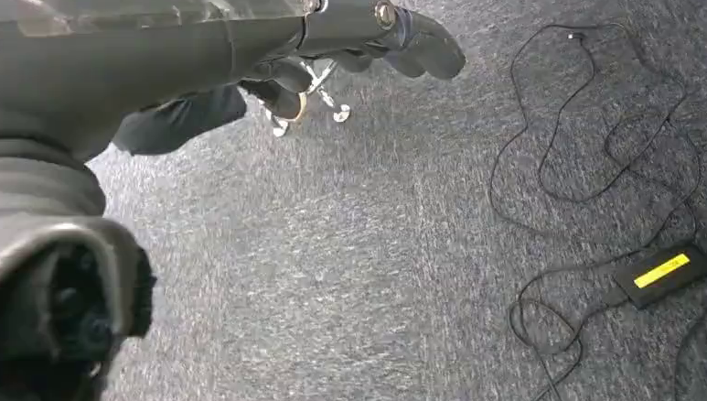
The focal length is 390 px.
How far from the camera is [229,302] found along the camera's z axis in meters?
1.002

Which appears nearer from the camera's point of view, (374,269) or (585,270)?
(585,270)

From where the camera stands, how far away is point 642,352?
53.4cm

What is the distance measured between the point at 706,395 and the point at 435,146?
589mm

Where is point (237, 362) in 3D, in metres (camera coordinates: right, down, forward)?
(-0.268, 0.375, 0.914)

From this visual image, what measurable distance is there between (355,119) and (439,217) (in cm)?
37.1

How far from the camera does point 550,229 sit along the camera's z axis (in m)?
0.662

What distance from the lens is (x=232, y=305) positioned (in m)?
0.993

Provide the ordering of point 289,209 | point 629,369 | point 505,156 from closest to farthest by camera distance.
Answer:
1. point 629,369
2. point 505,156
3. point 289,209

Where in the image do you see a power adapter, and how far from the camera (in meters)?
[658, 272], 0.538 meters

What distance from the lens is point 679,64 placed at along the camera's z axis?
646 mm

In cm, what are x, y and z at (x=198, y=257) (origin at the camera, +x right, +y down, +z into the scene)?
(-44.0, 16.3, 113.3)

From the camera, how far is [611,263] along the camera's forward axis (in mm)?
595

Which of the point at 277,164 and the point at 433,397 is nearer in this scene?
the point at 433,397

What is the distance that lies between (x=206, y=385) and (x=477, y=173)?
0.789m

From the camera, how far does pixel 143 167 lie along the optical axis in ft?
4.874

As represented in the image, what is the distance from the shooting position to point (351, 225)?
88.6cm

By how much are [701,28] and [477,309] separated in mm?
620
